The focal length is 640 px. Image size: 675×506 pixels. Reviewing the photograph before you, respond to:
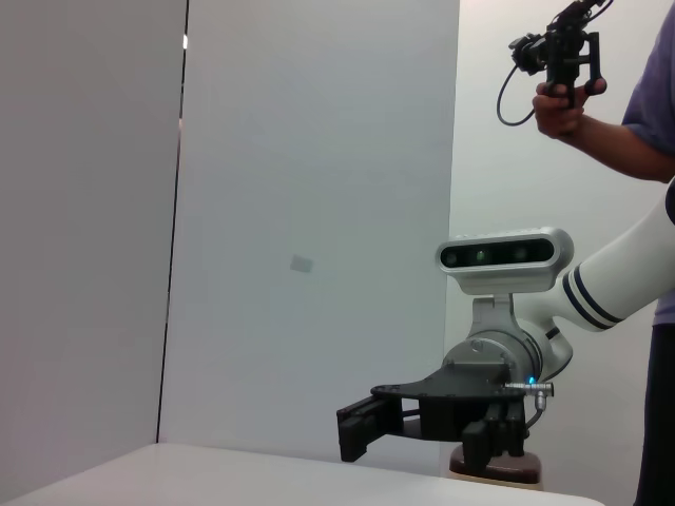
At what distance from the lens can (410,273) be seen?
0.87 meters

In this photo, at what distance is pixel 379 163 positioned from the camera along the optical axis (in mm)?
894

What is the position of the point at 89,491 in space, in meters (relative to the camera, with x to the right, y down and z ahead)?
(-0.257, 0.252, 0.691)

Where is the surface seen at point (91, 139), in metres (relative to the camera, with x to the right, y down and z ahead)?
(-0.279, -0.136, 0.755)

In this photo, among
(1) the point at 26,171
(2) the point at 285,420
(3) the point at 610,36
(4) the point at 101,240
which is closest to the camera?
(1) the point at 26,171

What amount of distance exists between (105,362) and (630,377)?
1682mm

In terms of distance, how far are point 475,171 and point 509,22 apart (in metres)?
0.48

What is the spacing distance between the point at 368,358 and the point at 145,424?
32.5 centimetres

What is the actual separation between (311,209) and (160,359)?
31.0 cm

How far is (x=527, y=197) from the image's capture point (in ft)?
6.51

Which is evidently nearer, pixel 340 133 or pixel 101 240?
pixel 101 240

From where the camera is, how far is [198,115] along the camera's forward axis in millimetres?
958

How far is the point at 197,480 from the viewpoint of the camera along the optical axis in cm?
75.0

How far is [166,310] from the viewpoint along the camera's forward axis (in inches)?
37.12

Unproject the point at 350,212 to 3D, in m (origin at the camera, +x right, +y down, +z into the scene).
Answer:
(0.028, -0.061, 0.897)

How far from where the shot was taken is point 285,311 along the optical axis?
906 millimetres

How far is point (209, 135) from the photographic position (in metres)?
0.95

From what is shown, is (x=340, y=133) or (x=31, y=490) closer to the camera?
(x=31, y=490)

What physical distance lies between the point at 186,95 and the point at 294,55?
0.17m

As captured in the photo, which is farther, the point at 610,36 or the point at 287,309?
the point at 610,36

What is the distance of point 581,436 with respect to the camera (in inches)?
78.85

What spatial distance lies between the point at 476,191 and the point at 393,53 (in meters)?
1.19

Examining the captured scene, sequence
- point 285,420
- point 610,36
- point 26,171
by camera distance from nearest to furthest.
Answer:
point 26,171, point 285,420, point 610,36
